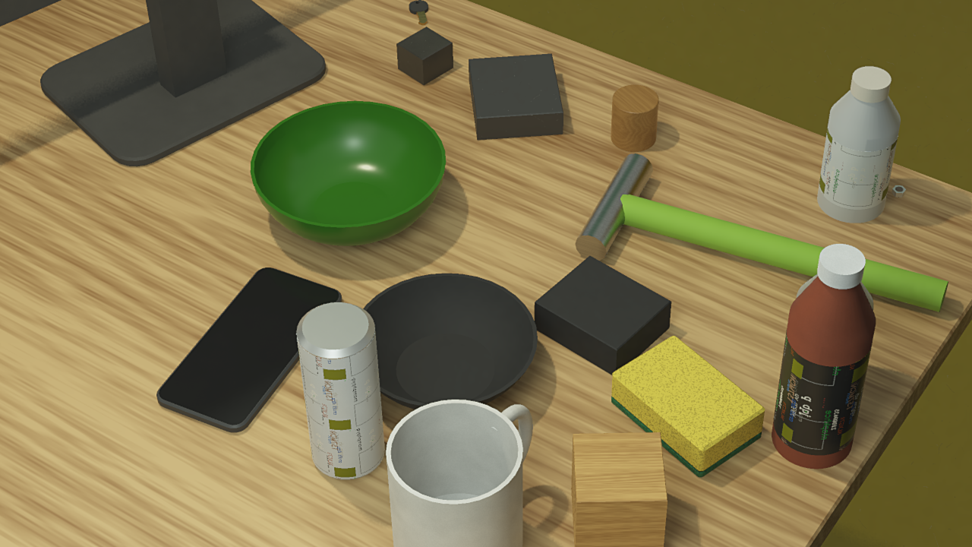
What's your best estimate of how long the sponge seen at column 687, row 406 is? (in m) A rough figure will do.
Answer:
0.1m.
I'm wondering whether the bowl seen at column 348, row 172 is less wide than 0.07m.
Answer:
No.
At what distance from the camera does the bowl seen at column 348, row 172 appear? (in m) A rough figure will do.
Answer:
1.5m.
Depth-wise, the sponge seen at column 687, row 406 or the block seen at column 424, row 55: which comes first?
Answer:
The sponge.
